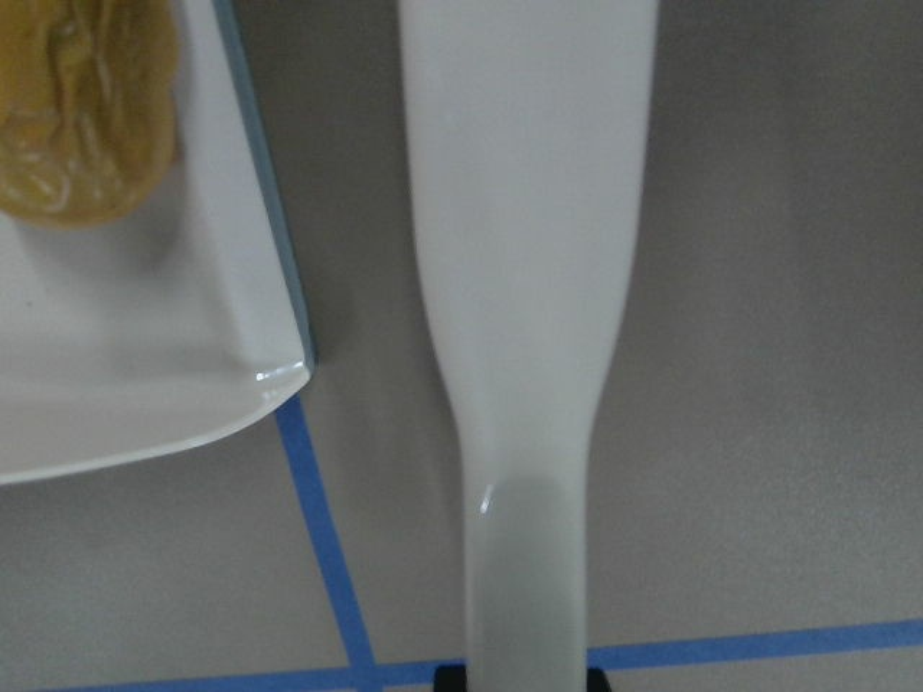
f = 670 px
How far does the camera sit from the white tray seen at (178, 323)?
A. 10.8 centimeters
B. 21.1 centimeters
B
